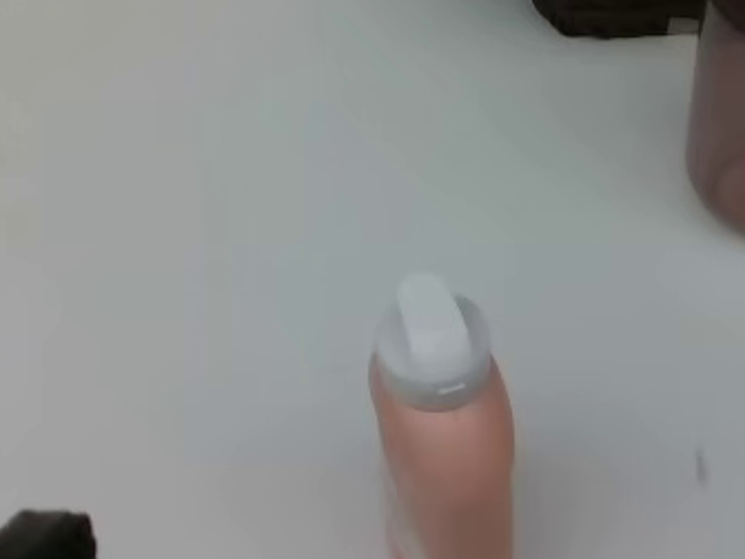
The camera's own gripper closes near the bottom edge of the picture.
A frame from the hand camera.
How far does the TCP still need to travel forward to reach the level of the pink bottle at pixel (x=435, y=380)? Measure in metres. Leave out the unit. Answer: 0.169
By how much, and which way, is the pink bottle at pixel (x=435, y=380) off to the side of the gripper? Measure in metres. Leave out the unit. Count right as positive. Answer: -0.013
